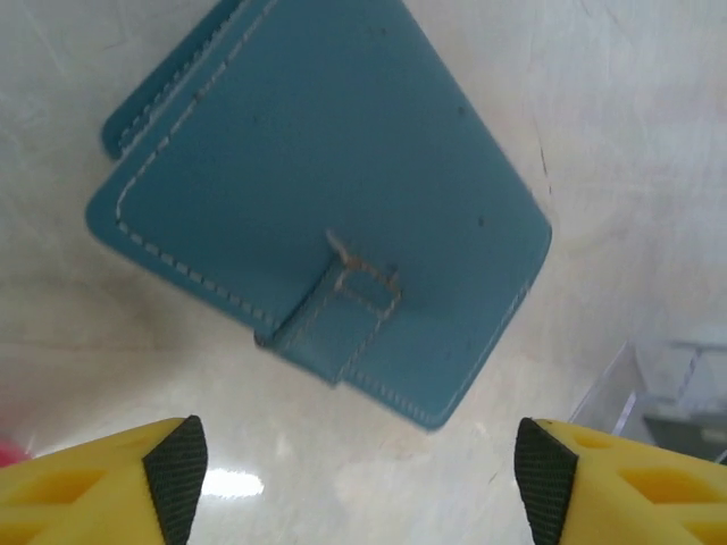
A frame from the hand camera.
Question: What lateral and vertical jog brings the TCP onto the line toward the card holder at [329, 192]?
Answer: 0.6 cm to the left and 4.8 cm up, then it's aligned.

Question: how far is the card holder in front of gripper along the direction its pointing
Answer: Around 1.8 cm forward.

